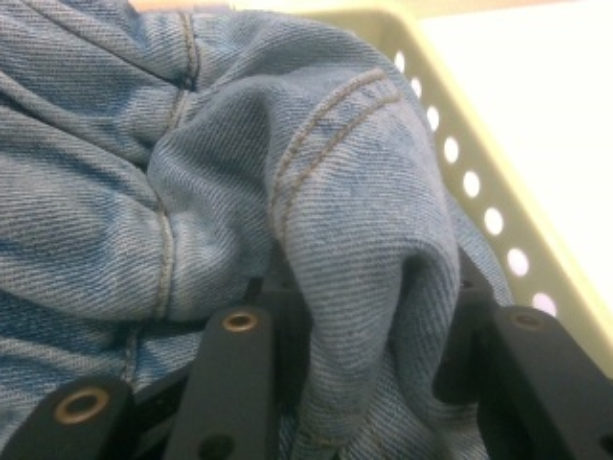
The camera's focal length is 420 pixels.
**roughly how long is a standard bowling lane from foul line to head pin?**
About 18 m (60 ft)

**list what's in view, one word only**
Clothing, basket, gripper

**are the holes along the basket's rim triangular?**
No, the holes in the basket are rounded.

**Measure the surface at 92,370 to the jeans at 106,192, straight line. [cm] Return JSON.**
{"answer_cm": 4.2}

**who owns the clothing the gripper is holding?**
Can't tell who owns it from a photo.

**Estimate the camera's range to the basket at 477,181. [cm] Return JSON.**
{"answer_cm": 13.4}

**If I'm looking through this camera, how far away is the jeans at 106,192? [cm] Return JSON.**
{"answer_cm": 10.0}

